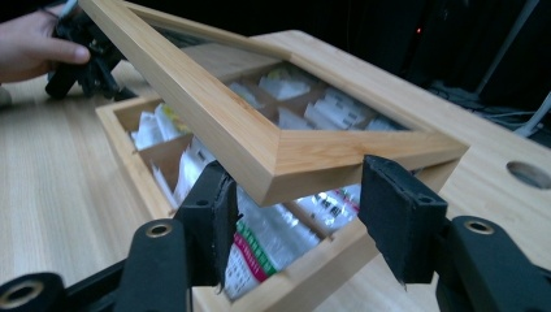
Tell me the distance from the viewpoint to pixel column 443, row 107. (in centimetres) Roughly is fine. 45 centimetres or so.
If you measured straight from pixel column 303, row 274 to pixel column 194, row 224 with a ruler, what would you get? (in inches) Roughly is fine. Around 4 inches.
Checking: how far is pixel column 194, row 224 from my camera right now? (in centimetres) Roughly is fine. Around 7 centimetres.
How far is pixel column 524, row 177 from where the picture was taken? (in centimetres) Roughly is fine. Depth: 34 centimetres.
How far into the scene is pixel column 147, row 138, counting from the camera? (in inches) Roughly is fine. It's 10 inches away.
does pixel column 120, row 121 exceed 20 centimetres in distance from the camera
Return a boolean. true
